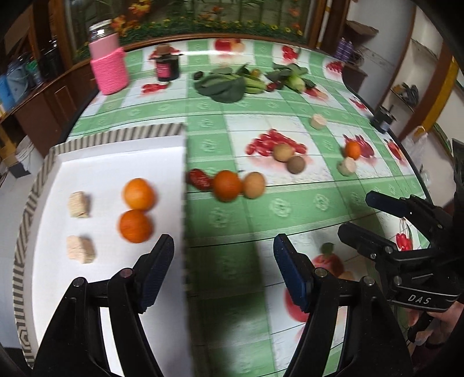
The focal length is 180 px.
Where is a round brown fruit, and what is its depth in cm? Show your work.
Pixel: (253, 182)
Edge pixels: (254, 171), (254, 198)
Size in pixels = 198 - 171 = 27 px
Physical size: about 2.7 cm
Depth = focal length * physical size / size in pixels = 180 * 2.7 / 27 = 18.0 cm
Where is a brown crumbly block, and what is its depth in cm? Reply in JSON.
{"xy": [78, 200], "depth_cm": 14.6}
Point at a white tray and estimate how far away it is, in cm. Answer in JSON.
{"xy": [90, 168], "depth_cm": 19.6}
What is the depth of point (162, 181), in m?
0.192
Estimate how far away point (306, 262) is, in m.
0.081
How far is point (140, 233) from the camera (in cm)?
14.3
